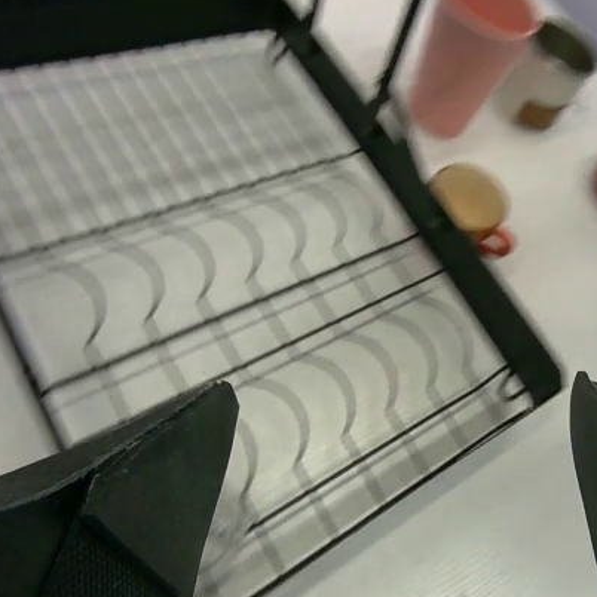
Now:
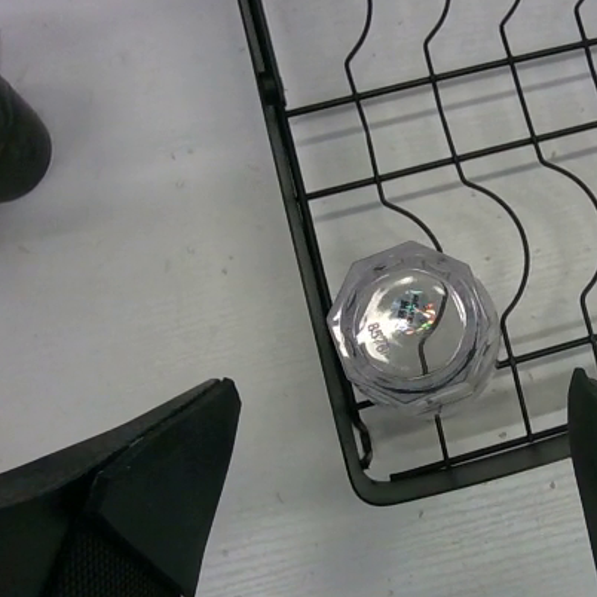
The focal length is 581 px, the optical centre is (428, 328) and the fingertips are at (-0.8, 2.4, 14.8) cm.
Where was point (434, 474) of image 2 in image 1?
out of view
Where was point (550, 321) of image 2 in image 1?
[284, 488]
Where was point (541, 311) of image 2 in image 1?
[274, 481]
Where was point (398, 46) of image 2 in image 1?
[127, 323]
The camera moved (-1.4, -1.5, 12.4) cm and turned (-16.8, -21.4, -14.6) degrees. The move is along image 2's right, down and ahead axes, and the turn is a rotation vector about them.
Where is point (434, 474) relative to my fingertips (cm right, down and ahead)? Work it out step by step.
Same point in image 1: out of view, so can't triangulate
Depth ≈ 22.1 cm
Right of the camera = (x − centre x) × depth ÷ focal length = (434 − 428) × 22.1 ÷ 581 = 0.2 cm
Down from the camera = (y − centre y) × depth ÷ focal length = (474 − 328) × 22.1 ÷ 581 = 5.6 cm
Offset = (right, down, depth) − fingertips = (0.2, 5.6, 22.1) − (-0.8, 2.4, 14.8) = (1.0, 3.2, 7.3) cm
Would closing now pinch that exact spot? no
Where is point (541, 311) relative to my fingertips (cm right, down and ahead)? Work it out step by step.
Same point in image 1: (274, 481)
Lens distortion: small
With the camera's turn undone = (274, 481) rotated by (16.8, 21.4, 14.6) degrees = (485, 291)
Shift in x = 485 − 541 = -56 px
Pixels from centre = 485 − 428 = 57 px
Depth = (focal length × move right − pixels from centre × move ahead) ÷ shift = (581 × (-1.4) − 57 × 12.4) ÷ (-56) = (-813.4 − 706.8) ÷ (-56) = -1520.2 ÷ (-56) = 27.1 cm
Right of the camera = (x − centre x) × depth ÷ focal length = (541 − 428) × 27.1 ÷ 581 = 5.3 cm
Down from the camera = (y − centre y) × depth ÷ focal length = (311 − 328) × 27.1 ÷ 581 = -0.8 cm
Offset = (right, down, depth) − fingertips = (5.3, -0.8, 27.1) − (-0.8, 2.4, 14.8) = (6.1, -3.2, 12.3) cm
Would closing now pinch that exact spot? no
